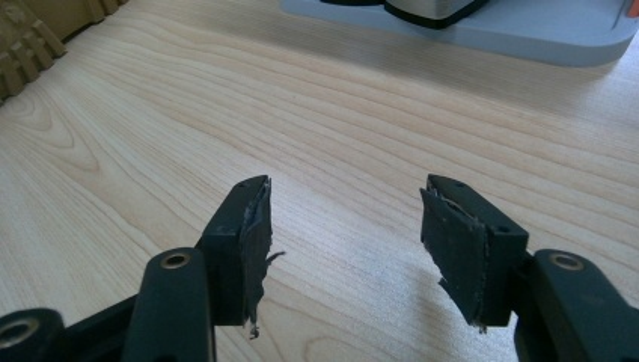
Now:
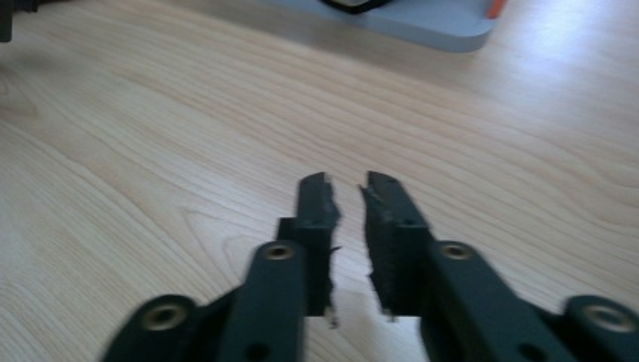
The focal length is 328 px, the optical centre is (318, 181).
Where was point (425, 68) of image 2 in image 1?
[540, 93]
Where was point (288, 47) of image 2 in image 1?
[359, 75]
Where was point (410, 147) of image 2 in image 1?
[536, 209]
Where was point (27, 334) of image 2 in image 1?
out of view
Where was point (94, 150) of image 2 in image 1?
[152, 212]
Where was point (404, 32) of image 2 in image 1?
[506, 46]
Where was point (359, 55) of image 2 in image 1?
[448, 79]
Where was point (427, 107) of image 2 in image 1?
[552, 149]
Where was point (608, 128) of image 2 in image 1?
out of view
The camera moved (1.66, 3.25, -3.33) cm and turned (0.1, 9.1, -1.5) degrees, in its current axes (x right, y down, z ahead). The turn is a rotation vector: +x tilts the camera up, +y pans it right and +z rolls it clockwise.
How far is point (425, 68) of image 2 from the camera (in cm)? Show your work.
Same point in image 1: (540, 93)
Lens distortion: small
Without the rotation = (540, 93) rotated by (-0.1, -9.1, 1.5) degrees = (473, 106)
Disparity in x = 473 - 425 = 48 px
Pixels from centre = 473 - 318 = 155 px
Depth = (focal length * move right - pixels from centre * move ahead) / disparity = (328 * 1.66 - 155 * (-3.33)) / 48 = (544.48 - (-516.15)) / 48 = 1060.63 / 48 = 22.1 cm
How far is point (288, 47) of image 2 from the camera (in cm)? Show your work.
Same point in image 1: (359, 75)
Lens distortion: small
Without the rotation = (359, 75) rotated by (-0.1, -9.1, 1.5) degrees = (309, 77)
Disparity in y = 77 - 47 = 30 px
Pixels from centre = 77 - 181 = -104 px
Depth = (focal length * move down - pixels from centre * move ahead) / disparity = (328 * 3.25 - (-104) * (-3.33)) / 30 = (1066 - 346.32) / 30 = 719.68 / 30 = 24.0 cm
